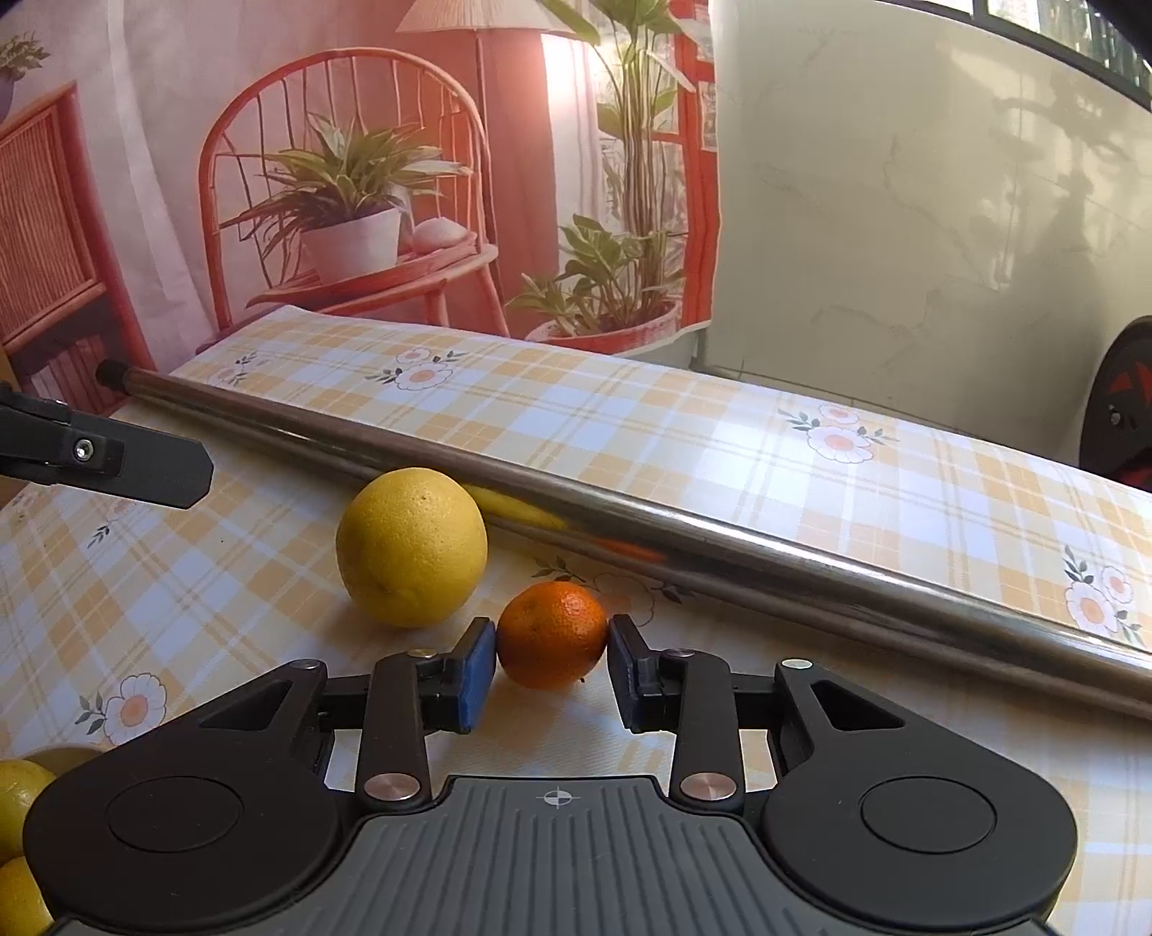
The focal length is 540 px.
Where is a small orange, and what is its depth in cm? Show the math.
Location: (553, 634)
Edge pixels: (552, 581), (552, 690)
Apparent span = 690 - 581 = 109 px
Physical span ≈ 2.9 cm
Depth = focal length · physical span / apparent span = 540 · 2.9 / 109 = 14.4 cm
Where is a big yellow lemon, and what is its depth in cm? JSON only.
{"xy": [412, 548], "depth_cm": 16.8}
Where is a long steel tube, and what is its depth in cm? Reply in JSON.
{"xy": [649, 533], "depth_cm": 19.0}
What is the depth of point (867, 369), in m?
1.084
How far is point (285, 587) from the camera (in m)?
0.218
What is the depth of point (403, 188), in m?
0.627
